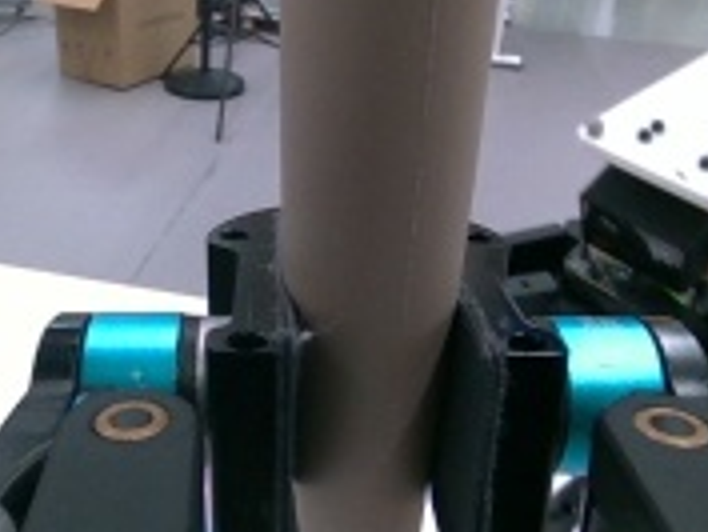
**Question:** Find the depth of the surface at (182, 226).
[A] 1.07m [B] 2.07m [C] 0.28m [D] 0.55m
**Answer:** [B] 2.07m

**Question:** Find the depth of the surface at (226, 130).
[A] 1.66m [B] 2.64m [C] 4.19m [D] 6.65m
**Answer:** [B] 2.64m

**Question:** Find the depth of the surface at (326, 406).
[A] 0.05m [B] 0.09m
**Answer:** [B] 0.09m

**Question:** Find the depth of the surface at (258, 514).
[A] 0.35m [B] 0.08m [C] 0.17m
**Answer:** [B] 0.08m

